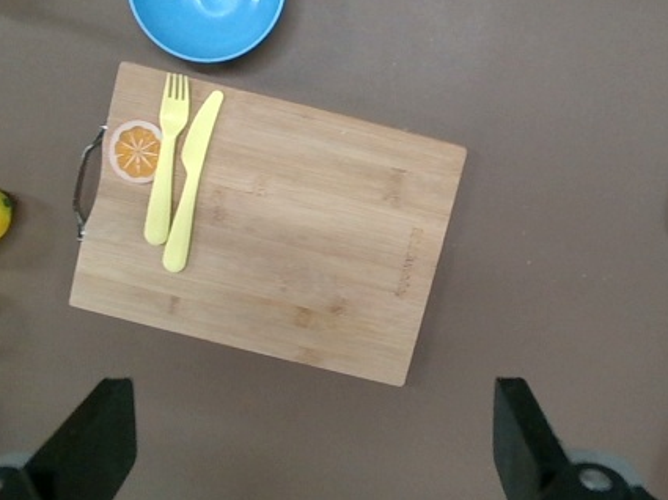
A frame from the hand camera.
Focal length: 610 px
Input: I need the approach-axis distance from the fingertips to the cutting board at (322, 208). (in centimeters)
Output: 40.3 centimeters
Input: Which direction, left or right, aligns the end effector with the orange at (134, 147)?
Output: left
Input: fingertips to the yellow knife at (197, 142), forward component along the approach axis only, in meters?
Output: 0.399 meters
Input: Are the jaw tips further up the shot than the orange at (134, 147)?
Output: no
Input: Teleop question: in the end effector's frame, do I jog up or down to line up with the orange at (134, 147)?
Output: up
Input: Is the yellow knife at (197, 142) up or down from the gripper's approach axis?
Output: up
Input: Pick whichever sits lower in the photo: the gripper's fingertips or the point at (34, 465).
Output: the point at (34, 465)
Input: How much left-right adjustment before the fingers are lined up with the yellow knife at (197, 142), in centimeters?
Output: left 13.4 centimeters
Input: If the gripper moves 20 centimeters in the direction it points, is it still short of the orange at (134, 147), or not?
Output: yes
